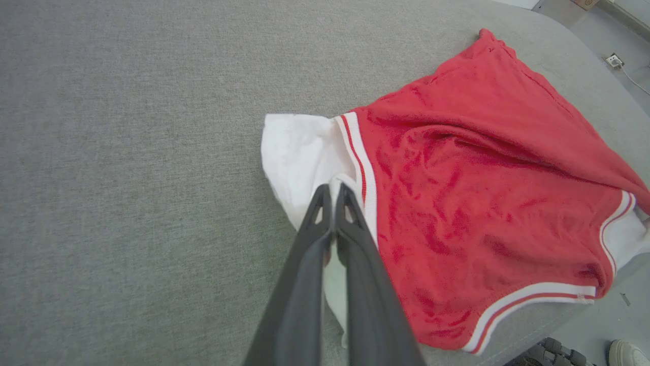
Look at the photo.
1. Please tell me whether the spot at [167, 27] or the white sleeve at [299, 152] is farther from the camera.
spot at [167, 27]
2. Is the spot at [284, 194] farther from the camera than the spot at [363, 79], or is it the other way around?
spot at [363, 79]
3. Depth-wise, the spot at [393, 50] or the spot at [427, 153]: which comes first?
spot at [427, 153]
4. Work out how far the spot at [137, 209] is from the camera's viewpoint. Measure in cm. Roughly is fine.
14
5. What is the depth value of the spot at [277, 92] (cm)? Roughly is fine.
20
